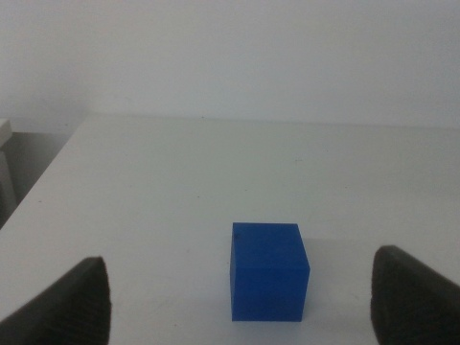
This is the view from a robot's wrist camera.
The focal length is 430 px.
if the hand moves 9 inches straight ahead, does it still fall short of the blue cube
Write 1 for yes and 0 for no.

0

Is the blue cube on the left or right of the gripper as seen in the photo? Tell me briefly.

Right.

